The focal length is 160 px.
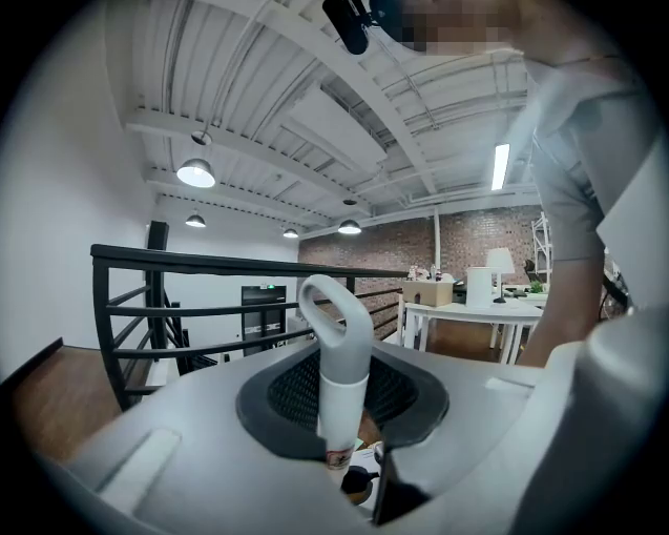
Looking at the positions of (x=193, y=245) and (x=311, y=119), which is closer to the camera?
(x=311, y=119)

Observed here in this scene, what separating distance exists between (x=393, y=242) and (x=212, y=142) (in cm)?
425.6

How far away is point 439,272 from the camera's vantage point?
148.4cm

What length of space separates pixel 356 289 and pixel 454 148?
410.4cm

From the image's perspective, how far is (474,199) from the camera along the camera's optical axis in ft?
8.599

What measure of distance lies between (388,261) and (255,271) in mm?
3852

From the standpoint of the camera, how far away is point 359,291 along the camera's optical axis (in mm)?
4670

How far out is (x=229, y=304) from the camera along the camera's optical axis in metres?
4.768

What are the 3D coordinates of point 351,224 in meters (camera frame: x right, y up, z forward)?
(0.357, 0.916, 3.285)

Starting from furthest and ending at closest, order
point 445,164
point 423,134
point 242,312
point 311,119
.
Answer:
point 445,164 > point 423,134 > point 311,119 > point 242,312

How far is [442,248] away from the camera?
315.8 centimetres

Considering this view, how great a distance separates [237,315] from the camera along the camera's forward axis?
16.356 ft

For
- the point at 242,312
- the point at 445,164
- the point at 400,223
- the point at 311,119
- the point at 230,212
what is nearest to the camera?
the point at 242,312

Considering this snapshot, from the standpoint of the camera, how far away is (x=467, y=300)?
0.752 metres

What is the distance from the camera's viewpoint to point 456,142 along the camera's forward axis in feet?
5.479

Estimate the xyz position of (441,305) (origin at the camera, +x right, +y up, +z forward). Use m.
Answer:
(0.623, -0.225, 0.816)

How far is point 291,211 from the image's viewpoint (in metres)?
4.583

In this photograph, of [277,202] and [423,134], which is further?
[277,202]

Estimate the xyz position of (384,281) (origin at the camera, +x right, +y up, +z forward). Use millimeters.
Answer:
(1346, -369, 4137)

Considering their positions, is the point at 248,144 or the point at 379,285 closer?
the point at 248,144

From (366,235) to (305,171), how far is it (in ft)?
8.518

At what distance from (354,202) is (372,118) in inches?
66.54

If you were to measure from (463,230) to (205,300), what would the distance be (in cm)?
725.4
